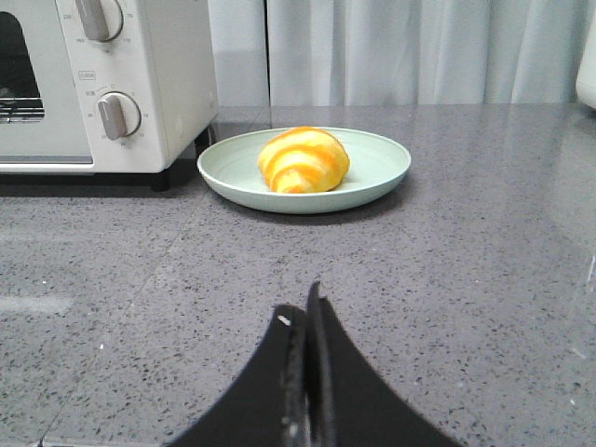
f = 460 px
What left-right shift would put the TCP in line with the pale green plate at pixel [378, 172] in centimetres?
7.4 centimeters to the right.
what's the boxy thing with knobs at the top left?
looks like a toaster oven or microwave
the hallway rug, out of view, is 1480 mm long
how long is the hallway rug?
1480 mm
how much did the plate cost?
i can't tell its price from a photo.
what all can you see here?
a bread-like item, a plate, an appliance with knobs, a speckled countertop, dark gripper fingers
